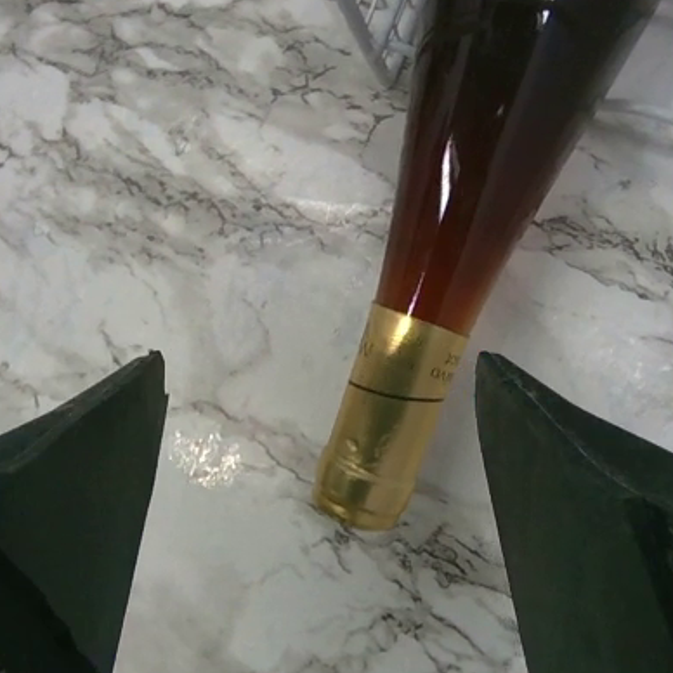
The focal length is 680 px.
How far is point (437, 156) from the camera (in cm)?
18.9
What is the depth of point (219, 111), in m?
0.26
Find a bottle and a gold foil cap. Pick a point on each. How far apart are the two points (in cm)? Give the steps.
Bottle: pixel (536, 11), depth ~ 17.7 cm
Gold foil cap: pixel (410, 358), depth ~ 18.9 cm
Offset in the image plane ~ 9.7 cm
Depth offset = 18.9 - 17.7 = 1.2 cm
Distance = sqrt(offset in the image plane**2 + depth offset**2) = sqrt(9.7**2 + 1.2**2) = 9.8 cm
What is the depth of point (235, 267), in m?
0.26
